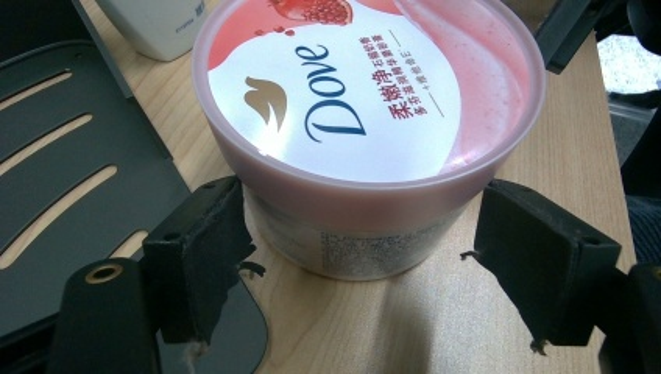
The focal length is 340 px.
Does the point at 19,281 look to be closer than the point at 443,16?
No

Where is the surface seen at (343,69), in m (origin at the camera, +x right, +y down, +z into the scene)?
(0.003, -0.028, 0.080)

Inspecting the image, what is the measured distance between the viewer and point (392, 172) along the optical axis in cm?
6.6

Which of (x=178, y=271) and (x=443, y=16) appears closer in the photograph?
(x=178, y=271)

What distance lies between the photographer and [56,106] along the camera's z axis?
0.569ft

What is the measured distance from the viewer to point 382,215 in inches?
2.85

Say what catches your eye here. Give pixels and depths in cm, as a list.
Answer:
- Dove tub (367, 117): 7.3 cm
- black corner rack (69, 179): 15.0 cm

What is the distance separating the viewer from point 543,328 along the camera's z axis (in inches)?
2.71

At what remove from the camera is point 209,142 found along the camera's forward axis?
0.543ft

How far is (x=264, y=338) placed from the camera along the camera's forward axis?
0.117m

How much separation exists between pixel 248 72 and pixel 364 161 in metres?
0.036

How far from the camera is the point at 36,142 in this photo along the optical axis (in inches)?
6.41

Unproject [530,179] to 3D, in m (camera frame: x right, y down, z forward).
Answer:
(0.093, -0.003, 0.157)

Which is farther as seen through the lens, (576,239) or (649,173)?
(649,173)

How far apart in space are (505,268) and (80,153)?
0.180 meters

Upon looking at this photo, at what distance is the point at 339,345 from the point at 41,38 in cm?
23.0

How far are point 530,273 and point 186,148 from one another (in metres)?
0.150

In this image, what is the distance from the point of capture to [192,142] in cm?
16.6
